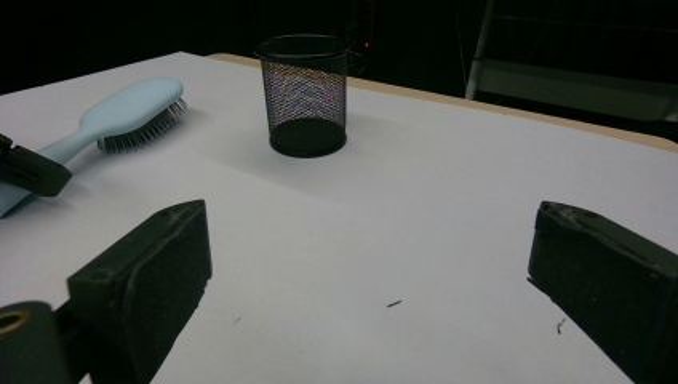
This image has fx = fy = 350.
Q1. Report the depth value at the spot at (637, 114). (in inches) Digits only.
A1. 54.2

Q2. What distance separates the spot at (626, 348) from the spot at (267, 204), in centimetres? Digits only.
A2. 24.7

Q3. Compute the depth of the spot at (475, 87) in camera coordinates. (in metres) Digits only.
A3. 1.626

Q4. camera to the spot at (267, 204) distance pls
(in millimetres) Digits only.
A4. 286

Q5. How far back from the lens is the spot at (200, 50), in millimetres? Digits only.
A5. 1459

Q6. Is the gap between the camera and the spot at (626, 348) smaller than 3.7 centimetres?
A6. No

